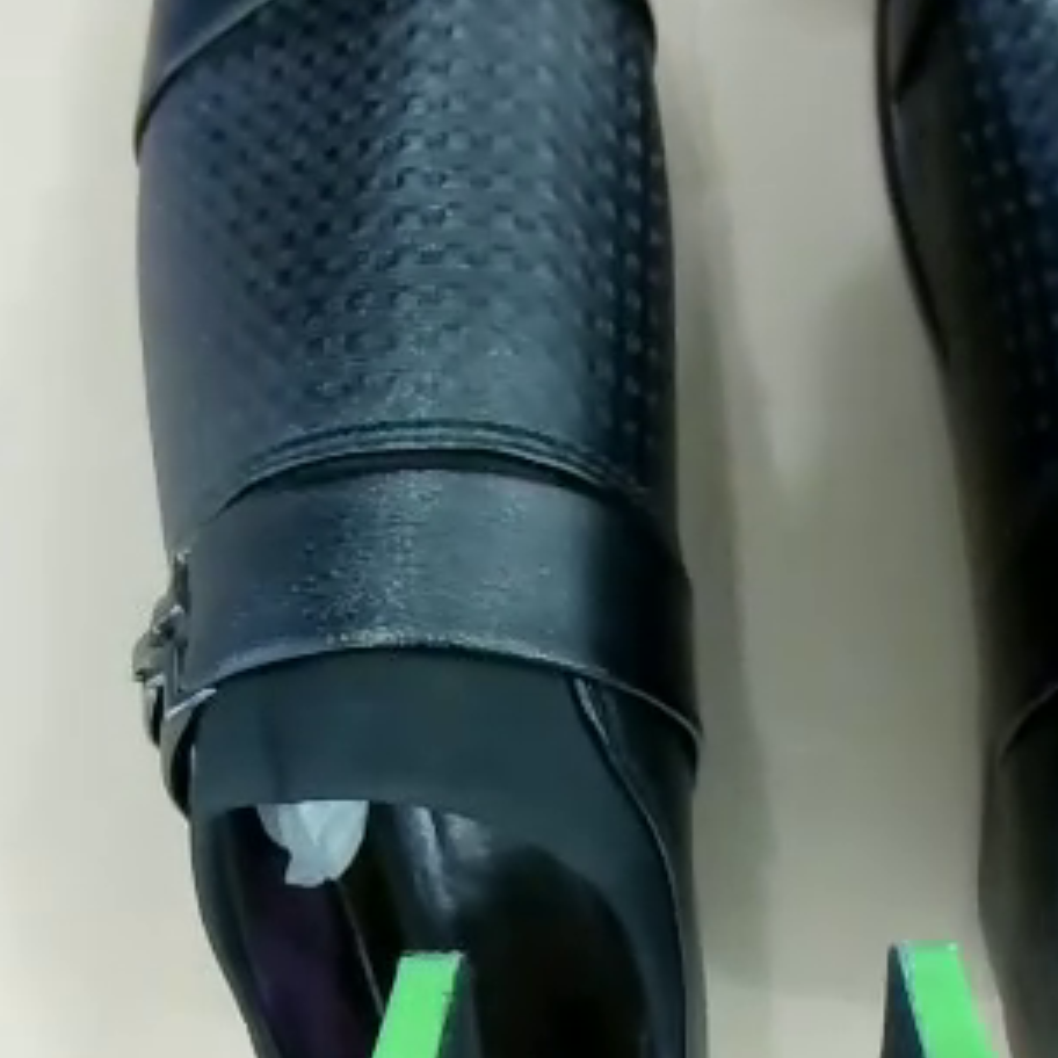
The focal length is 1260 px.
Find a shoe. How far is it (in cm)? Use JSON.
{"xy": [422, 669], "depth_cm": 13.9}
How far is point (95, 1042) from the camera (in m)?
0.27
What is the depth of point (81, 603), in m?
0.23
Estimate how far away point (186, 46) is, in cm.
16.2
